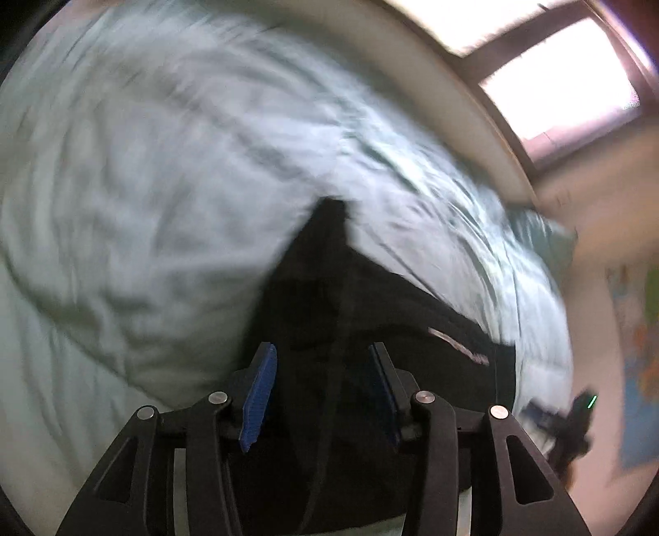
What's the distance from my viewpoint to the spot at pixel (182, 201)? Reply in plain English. It's roughly 228 millimetres from the lens.
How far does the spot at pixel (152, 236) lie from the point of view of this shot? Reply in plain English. I'd estimate 201 millimetres.
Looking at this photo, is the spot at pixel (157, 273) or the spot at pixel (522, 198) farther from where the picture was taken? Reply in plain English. Looks like the spot at pixel (522, 198).
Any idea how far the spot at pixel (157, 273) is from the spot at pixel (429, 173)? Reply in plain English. The distance is about 692 millimetres.
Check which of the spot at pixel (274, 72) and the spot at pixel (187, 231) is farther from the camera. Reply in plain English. Probably the spot at pixel (274, 72).
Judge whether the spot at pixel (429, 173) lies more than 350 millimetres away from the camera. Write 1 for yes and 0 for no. 1
